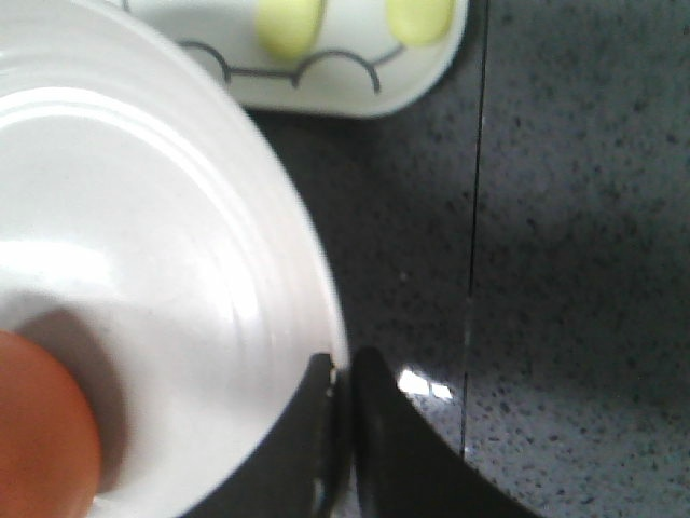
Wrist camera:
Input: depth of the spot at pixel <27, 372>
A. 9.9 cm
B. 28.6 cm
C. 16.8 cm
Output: C
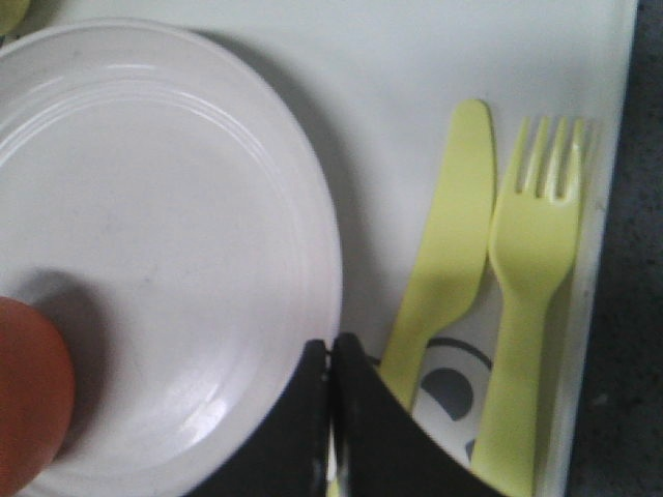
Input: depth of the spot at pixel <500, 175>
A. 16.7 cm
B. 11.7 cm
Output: A
